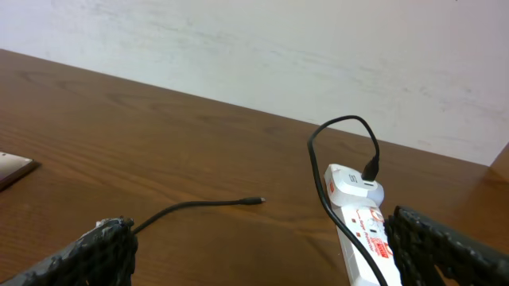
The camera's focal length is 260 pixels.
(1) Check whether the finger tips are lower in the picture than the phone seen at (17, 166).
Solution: Yes
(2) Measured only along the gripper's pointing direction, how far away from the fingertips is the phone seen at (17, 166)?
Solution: Around 194 millimeters
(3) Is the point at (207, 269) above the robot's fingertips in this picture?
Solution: No
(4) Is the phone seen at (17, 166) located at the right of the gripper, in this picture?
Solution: No
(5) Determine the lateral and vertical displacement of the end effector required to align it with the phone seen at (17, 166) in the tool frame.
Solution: Left by 284 millimeters, down by 83 millimeters
